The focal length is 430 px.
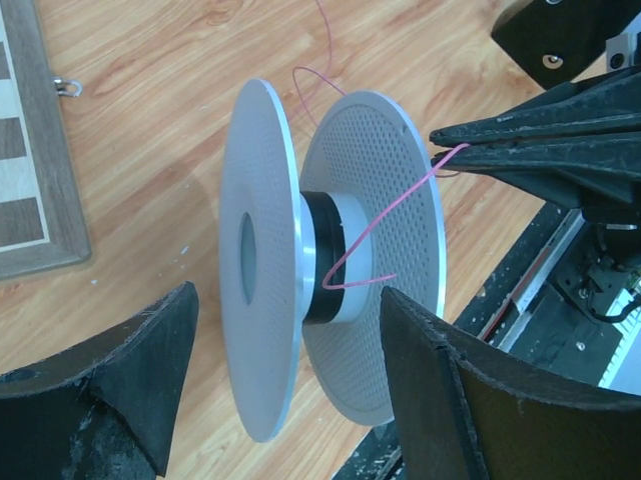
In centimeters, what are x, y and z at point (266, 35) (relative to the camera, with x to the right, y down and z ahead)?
(-5.2, -19.6, 41.2)

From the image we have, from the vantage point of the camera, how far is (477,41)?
0.512 metres

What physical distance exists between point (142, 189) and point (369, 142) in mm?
196

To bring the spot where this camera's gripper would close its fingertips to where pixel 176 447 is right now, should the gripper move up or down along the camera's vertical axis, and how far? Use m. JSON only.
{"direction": "down", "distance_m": 0.130}

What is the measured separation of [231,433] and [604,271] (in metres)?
0.413

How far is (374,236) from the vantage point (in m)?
0.226

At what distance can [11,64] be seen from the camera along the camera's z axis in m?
0.298

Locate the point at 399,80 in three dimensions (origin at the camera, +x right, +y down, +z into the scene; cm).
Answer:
(8.1, -16.6, 45.6)

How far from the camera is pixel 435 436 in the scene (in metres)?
0.094

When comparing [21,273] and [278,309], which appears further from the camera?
[21,273]

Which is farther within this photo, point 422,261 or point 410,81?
point 410,81

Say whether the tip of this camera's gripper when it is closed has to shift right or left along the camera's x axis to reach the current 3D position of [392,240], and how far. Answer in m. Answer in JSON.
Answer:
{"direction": "right", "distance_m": 0.046}

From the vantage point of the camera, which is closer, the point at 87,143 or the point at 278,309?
the point at 278,309

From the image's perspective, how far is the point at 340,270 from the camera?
0.227m

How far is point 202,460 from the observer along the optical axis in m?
0.305

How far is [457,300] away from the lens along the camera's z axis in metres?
0.413

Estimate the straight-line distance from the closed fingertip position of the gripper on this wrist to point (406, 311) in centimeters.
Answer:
4.6

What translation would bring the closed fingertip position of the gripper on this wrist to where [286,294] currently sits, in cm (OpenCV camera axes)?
(-0.2, 0.3, 2.2)

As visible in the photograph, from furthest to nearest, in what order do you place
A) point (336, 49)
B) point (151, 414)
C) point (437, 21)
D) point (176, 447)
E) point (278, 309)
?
point (437, 21) → point (336, 49) → point (176, 447) → point (278, 309) → point (151, 414)

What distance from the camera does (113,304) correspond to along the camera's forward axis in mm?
308

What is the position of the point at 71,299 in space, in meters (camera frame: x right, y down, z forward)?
(-0.180, 0.043, 0.299)

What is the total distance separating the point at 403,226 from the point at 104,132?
261 mm

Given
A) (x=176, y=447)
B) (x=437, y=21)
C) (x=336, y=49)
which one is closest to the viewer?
(x=176, y=447)

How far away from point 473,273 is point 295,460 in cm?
23.7

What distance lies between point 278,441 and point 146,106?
29.1 centimetres

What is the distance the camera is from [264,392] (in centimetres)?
19.7

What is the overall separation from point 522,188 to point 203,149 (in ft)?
0.855
